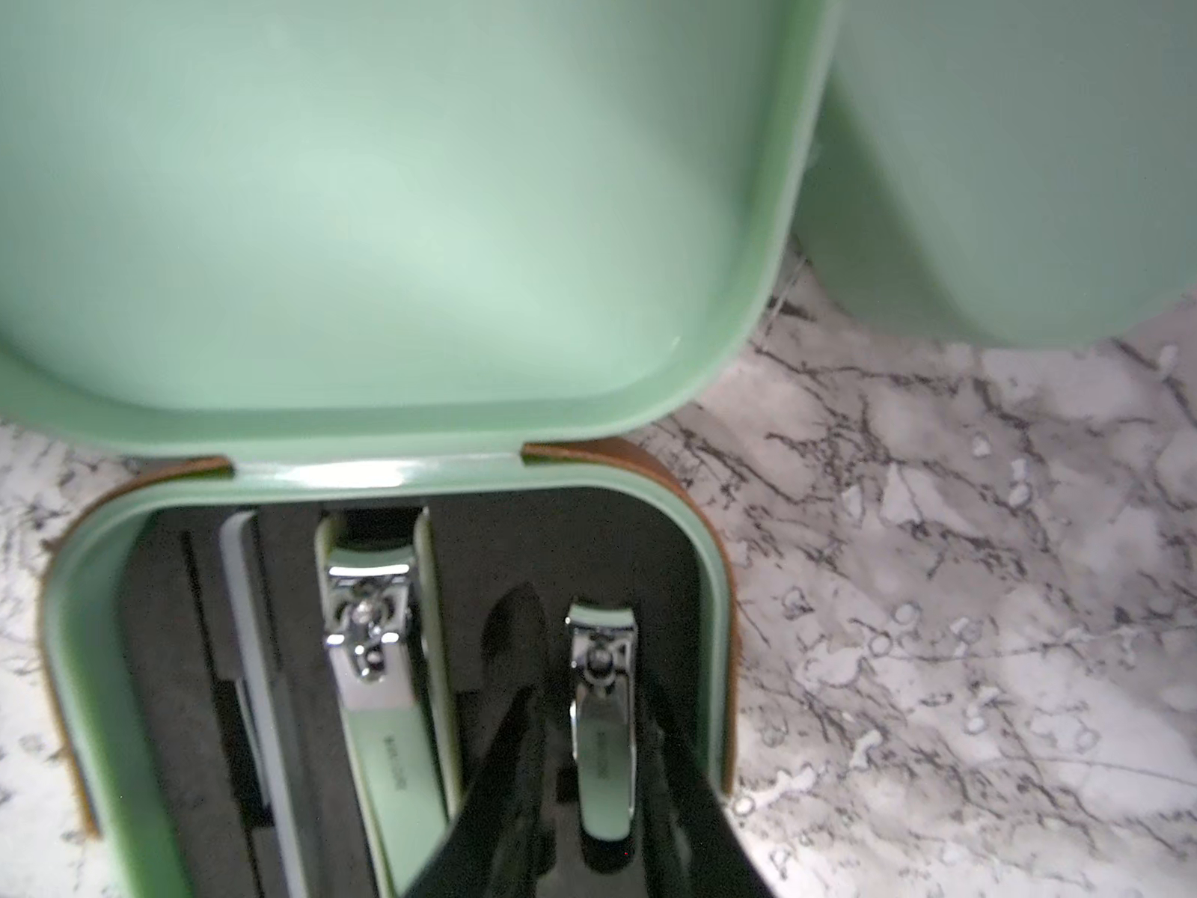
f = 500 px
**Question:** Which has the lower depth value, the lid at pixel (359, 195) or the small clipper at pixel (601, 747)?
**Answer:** lid

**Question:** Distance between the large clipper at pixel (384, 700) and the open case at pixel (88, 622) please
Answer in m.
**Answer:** 0.047

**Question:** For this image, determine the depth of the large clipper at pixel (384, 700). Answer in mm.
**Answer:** 88

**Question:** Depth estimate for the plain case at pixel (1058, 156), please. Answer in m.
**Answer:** 0.068

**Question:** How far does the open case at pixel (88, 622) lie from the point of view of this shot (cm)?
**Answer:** 8.0

